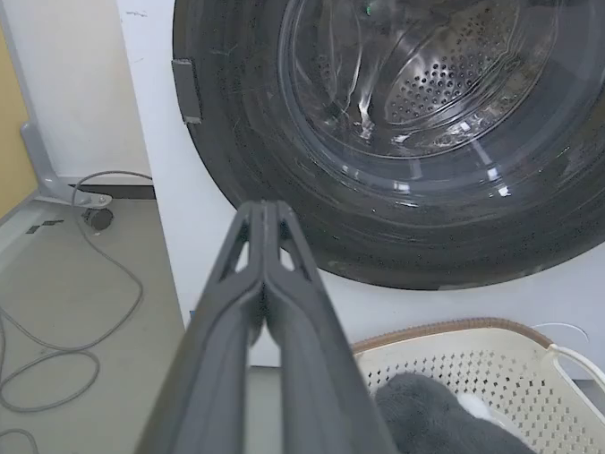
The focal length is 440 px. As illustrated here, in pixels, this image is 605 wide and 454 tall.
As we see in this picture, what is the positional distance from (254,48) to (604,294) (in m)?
0.51

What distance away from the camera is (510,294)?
22.33 inches

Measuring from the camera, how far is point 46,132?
1.05m

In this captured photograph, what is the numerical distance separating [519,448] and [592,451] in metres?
0.08

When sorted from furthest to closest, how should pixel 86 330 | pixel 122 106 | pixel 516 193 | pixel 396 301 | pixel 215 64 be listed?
pixel 122 106 → pixel 86 330 → pixel 396 301 → pixel 516 193 → pixel 215 64

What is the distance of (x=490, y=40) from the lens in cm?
44.3

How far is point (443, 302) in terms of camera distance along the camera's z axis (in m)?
0.58

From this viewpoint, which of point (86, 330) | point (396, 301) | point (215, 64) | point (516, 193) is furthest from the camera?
point (86, 330)

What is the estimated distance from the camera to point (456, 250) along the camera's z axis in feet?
1.63

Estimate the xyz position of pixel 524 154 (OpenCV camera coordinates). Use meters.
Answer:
(0.236, -0.078, 0.476)

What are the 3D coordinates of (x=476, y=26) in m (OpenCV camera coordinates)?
(0.175, -0.202, 0.434)

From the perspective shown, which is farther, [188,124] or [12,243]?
[12,243]

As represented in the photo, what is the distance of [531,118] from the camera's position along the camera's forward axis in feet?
1.57

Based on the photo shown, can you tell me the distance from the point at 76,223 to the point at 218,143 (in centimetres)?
81.3

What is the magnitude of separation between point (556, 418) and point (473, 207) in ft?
0.92

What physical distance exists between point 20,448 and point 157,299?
31.6 cm

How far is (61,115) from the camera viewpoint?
1.02 metres

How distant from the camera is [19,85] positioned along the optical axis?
3.134 feet

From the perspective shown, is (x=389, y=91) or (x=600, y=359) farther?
(x=600, y=359)

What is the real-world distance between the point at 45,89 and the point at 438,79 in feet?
3.06

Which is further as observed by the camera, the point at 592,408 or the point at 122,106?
the point at 122,106

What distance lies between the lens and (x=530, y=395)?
583 mm

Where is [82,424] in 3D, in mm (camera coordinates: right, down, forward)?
(-324, 292, 646)
